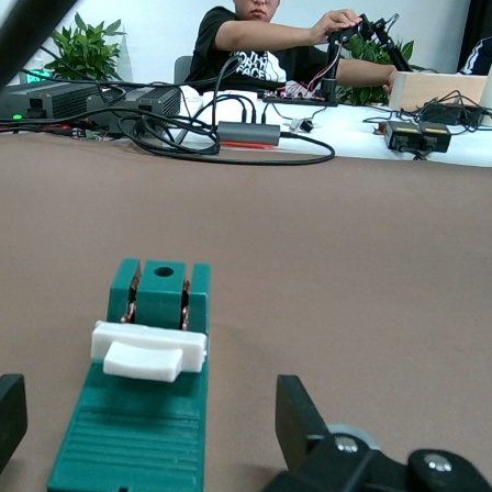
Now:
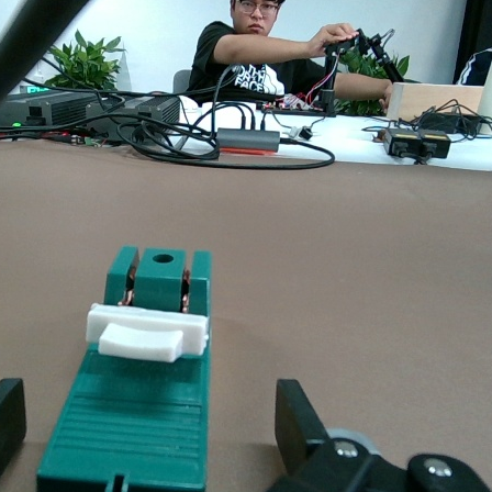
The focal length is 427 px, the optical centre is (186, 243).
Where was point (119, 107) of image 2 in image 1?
[119, 99]
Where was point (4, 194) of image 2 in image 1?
[7, 192]
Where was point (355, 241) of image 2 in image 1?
[352, 242]
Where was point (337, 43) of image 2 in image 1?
[340, 31]
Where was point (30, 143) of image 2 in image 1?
[31, 136]
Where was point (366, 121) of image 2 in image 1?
[367, 111]
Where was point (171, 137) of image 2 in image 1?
[172, 131]
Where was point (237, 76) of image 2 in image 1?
[239, 63]
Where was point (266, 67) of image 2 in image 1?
[268, 54]
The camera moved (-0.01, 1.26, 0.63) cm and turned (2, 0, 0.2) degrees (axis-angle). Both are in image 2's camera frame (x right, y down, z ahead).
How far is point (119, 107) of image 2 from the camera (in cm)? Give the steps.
Match in image 1: (119, 99)
Lens distortion: small
With the camera's turn undone = (119, 99) rotated by (-2, 0, -0.2) degrees = (119, 116)
Shift in y = 116 - 107 = 9 px, too small to triangulate
Estimated depth ≈ 66.2 cm
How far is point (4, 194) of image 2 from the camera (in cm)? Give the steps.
Match in image 1: (7, 192)
Lens distortion: small
With the camera's turn undone = (7, 192) rotated by (-2, 0, -0.2) degrees = (7, 208)
Shift in y = 208 - 194 = 14 px
Pixels from centre = 208 - 243 = -35 px
Depth = (focal length * move down - pixels from centre * move ahead) / shift = (427 * 1.26 - (-35) * 0.63) / 14 = (538.02 - (-22.05)) / 14 = 560.07 / 14 = 40.0 cm
